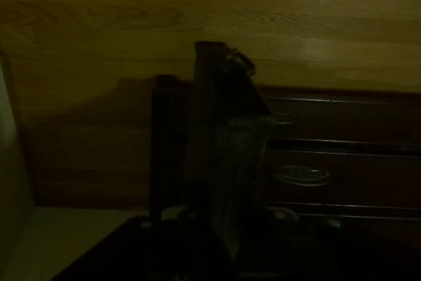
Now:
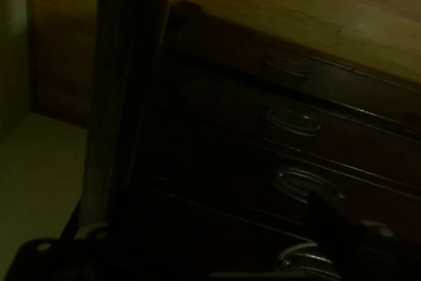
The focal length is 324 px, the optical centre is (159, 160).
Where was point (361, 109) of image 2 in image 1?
[355, 141]
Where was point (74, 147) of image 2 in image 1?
[87, 230]
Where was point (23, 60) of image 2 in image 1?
[19, 164]
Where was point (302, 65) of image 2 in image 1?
[286, 110]
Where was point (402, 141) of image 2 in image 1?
[401, 161]
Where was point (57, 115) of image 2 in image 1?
[61, 203]
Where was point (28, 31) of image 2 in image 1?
[19, 136]
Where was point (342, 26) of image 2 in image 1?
[306, 62]
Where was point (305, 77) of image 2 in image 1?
[293, 122]
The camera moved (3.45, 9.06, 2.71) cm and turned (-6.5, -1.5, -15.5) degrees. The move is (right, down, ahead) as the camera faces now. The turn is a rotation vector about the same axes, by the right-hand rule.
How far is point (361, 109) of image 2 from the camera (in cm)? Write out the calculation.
In image 1: (355, 141)
Lens distortion: small
With the camera's turn undone = (355, 141) rotated by (6.5, 1.5, 15.5) degrees = (370, 159)
Shift in y = 159 − 109 = 50 px
Pixels from centre = 159 − 160 = -1 px
Depth = (focal length × move down − pixels from centre × move ahead) / shift = (324 × 9.06 − (-1) × 2.71) / 50 = (2935.44 − (-2.71)) / 50 = 2938.15 / 50 = 58.8 cm
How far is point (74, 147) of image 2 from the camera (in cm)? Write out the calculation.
In image 1: (87, 230)
Lens distortion: small
With the camera's turn undone = (87, 230) rotated by (6.5, 1.5, 15.5) degrees = (86, 172)
Shift in y = 172 − 147 = 25 px
Pixels from centre = 172 − 160 = 12 px
Depth = (focal length × move down − pixels from centre × move ahead) / shift = (324 × 9.06 − 12 × 2.71) / 25 = (2935.44 − 32.52) / 25 = 2902.92 / 25 = 116.1 cm
